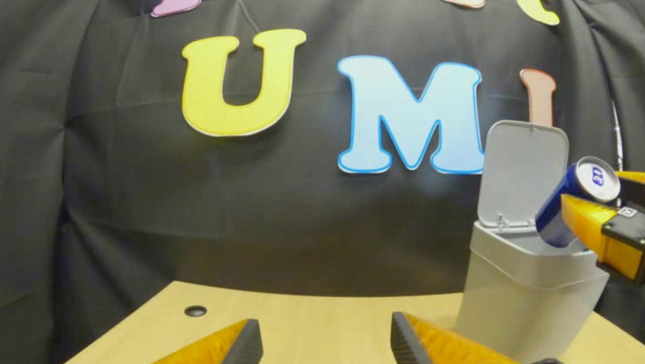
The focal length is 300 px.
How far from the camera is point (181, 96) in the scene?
687 mm

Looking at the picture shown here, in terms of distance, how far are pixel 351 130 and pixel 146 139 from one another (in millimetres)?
561

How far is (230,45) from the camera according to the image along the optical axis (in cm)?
67.1

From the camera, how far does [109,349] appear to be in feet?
1.247

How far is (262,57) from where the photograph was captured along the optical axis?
0.680 metres

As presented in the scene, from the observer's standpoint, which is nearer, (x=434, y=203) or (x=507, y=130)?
(x=507, y=130)

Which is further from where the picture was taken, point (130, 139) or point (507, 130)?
point (130, 139)

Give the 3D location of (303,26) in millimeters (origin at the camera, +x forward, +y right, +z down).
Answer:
(674, -47, -472)

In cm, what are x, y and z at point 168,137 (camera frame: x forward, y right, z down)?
(69.5, -41.4, -14.0)

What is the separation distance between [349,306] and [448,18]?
95.5 cm

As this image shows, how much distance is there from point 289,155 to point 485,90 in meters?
0.572

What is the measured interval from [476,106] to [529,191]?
319mm

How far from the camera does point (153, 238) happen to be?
0.722m

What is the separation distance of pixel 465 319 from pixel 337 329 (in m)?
0.285

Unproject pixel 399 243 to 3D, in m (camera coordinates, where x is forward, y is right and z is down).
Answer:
(0.710, 0.197, 0.178)

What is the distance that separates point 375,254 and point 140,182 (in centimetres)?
68.5

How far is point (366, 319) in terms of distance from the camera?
2.020ft

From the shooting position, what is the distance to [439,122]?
26.72 inches

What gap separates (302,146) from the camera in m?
0.694

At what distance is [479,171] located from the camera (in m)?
0.689
